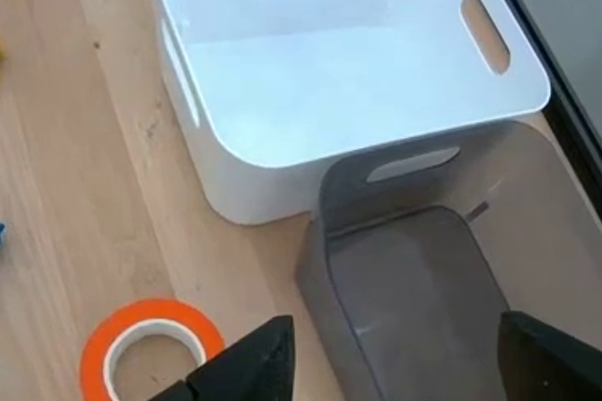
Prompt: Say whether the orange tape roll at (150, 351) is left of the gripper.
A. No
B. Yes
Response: B

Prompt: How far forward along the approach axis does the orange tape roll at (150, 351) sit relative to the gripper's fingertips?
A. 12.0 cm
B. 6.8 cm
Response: A

